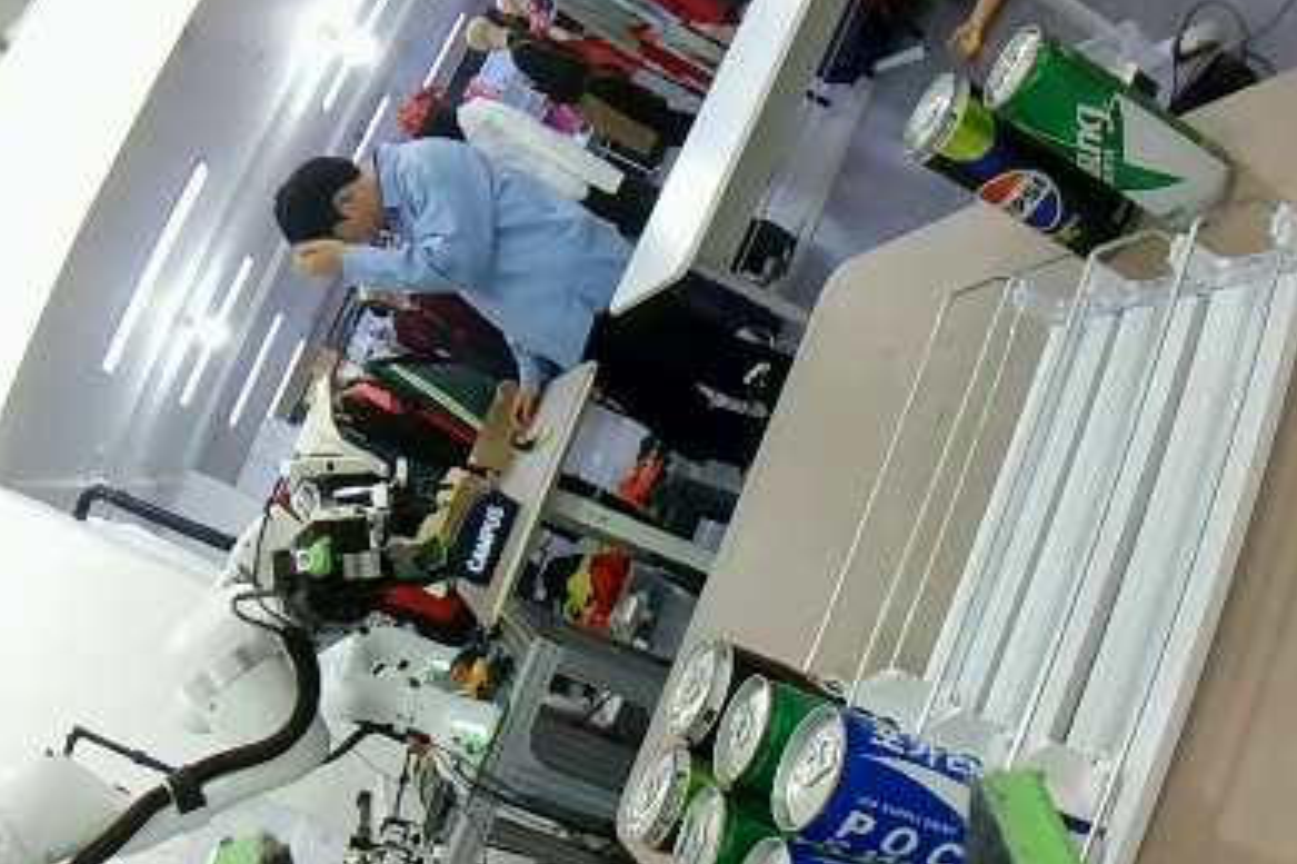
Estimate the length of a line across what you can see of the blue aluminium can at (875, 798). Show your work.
Physical size ~ 5.2 cm
Endpoints: (856, 859), (898, 732)
Size in the image = sqrt((898 - 856)**2 + (859 - 732)**2) = 134 px
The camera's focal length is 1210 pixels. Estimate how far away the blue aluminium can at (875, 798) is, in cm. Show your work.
Distance = focal length * physical size / size in the image = 1210 * 5.2 / 134 = 47.0 cm
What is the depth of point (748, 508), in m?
1.129
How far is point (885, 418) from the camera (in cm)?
91.3
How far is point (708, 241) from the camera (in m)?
2.013
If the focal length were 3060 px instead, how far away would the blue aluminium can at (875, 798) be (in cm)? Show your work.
Distance = focal length * physical size / size in the image = 3060 * 5.2 / 134 = 118.7 cm
